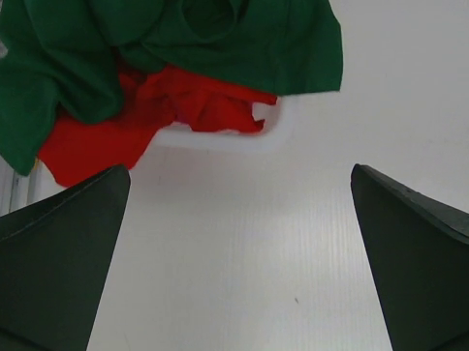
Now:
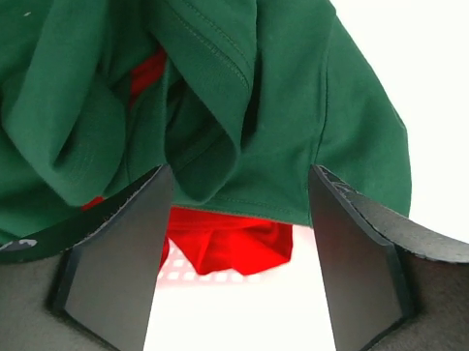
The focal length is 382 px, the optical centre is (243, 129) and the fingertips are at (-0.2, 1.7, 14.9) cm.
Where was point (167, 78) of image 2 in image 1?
out of view
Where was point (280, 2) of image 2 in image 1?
out of view
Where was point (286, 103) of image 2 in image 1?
out of view
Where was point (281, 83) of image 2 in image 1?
out of view
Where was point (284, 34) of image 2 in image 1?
out of view
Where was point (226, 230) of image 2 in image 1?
[217, 93]
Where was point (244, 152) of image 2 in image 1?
[238, 22]
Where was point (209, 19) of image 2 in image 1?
out of view
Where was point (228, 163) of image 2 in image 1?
[228, 24]
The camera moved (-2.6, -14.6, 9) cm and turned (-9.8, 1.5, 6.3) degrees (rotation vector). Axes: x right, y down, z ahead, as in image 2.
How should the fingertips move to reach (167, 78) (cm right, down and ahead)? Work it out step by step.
Match in image 1: out of view, so can't triangulate
Depth by eye ≈ 19.6 cm
Right of the camera = (x - centre x) × depth / focal length = (167 - 243) × 19.6 / 382 = -3.9 cm
Down from the camera = (y - centre y) × depth / focal length = (78 - 129) × 19.6 / 382 = -2.6 cm
Offset = (right, down, depth) - fingertips = (-3.9, -2.6, 19.6) - (-0.2, 1.7, 14.9) = (-3.7, -4.3, 4.7) cm
Would the fingertips close on that exact spot? no
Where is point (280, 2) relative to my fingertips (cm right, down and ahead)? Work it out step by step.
Match in image 1: out of view, so can't triangulate
Depth by eye ≈ 20.4 cm
Right of the camera = (x - centre x) × depth / focal length = (280 - 243) × 20.4 / 382 = 2.0 cm
Down from the camera = (y - centre y) × depth / focal length = (2 - 129) × 20.4 / 382 = -6.8 cm
Offset = (right, down, depth) - fingertips = (2.0, -6.8, 20.4) - (-0.2, 1.7, 14.9) = (2.2, -8.5, 5.5) cm
Would the fingertips close on that exact spot? no
